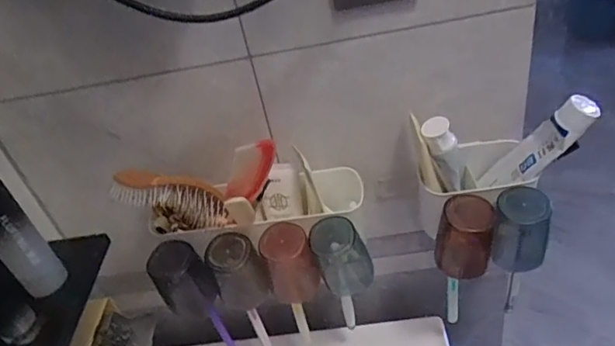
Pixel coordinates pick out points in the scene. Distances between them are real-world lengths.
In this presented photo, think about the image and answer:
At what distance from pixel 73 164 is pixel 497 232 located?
1.664 ft

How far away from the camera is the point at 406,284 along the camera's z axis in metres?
0.769

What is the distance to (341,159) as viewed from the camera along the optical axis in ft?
2.012

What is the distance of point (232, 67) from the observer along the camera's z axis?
1.753 feet

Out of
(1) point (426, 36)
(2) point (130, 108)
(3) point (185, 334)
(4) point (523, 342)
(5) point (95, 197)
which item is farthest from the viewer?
(4) point (523, 342)

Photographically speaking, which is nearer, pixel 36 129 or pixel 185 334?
pixel 36 129

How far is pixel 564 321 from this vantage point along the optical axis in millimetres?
1508

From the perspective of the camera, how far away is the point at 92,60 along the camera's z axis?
52.7 cm

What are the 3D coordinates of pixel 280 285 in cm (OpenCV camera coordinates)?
(-3.1, 13.2, 57.4)

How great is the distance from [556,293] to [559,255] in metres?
0.158

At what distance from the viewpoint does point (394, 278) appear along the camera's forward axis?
0.753 meters

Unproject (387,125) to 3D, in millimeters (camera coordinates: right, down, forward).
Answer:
(97, -58, 597)

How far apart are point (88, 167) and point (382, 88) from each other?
0.376m

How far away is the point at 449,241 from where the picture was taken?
536mm

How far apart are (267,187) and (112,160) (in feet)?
0.643

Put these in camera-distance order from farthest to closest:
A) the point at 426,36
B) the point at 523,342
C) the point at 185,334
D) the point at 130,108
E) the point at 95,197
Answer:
the point at 523,342, the point at 185,334, the point at 95,197, the point at 130,108, the point at 426,36

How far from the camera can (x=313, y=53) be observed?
0.539 m

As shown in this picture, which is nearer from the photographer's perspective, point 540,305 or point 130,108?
point 130,108

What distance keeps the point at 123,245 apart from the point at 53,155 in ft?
0.521

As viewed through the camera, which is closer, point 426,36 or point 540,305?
point 426,36

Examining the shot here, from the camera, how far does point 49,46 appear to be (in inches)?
20.10

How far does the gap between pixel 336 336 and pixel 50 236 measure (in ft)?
1.413

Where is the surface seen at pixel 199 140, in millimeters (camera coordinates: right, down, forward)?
(-132, -40, 602)
